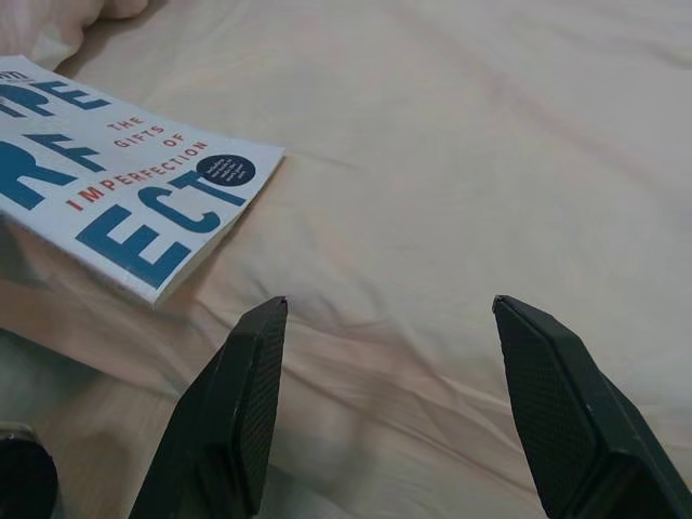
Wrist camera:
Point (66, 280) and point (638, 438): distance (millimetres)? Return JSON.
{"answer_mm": 310}
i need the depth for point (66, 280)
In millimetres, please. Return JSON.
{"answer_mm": 281}
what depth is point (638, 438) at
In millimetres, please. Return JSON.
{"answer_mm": 66}
